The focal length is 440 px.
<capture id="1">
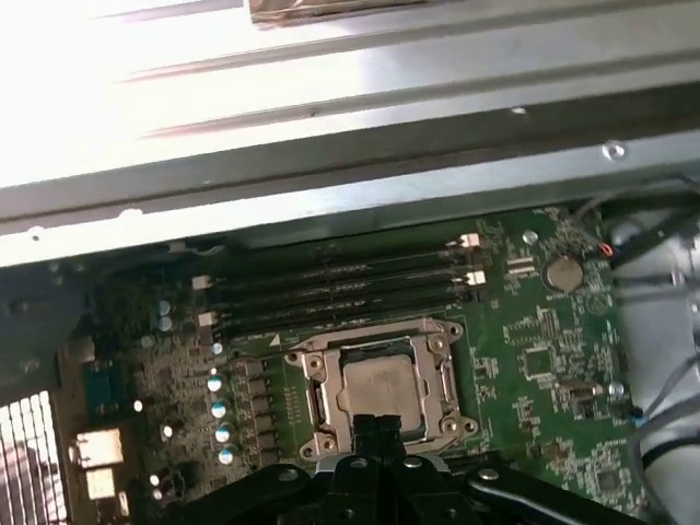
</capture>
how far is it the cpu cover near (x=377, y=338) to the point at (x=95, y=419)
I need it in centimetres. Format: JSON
{"result_cm": 16.1}
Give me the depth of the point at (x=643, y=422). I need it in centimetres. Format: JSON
{"result_cm": 22.6}
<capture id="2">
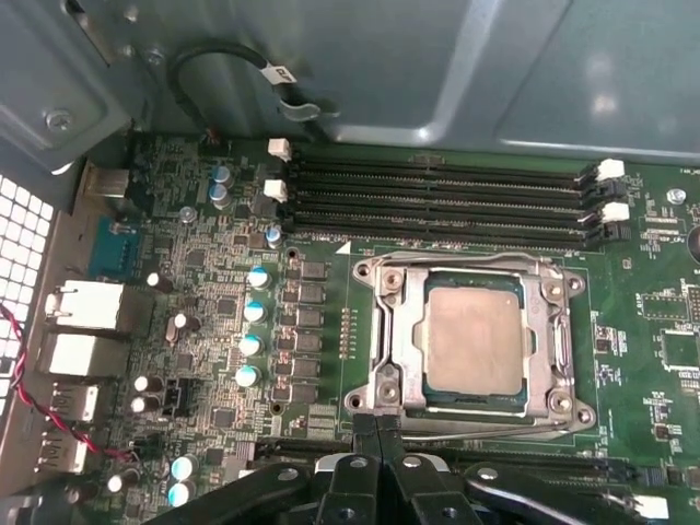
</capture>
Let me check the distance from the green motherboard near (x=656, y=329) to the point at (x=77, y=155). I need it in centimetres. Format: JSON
{"result_cm": 24.4}
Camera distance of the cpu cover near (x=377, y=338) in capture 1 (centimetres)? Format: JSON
{"result_cm": 24.7}
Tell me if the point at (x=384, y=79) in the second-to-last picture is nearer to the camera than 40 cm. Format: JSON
{"result": true}
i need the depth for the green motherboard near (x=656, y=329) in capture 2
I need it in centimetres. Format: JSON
{"result_cm": 18.7}
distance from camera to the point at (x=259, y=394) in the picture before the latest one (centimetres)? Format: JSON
{"result_cm": 24.5}
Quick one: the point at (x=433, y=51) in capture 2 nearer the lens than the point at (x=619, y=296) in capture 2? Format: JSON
{"result": true}
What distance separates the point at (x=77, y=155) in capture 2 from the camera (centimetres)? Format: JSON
{"result_cm": 15.5}
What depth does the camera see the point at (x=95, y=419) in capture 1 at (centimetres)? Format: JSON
{"result_cm": 23.5}
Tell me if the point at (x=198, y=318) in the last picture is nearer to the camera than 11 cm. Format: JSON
{"result": false}
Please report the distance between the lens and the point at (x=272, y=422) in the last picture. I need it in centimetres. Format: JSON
{"result_cm": 17.6}
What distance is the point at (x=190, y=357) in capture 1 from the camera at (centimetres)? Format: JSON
{"result_cm": 24.8}
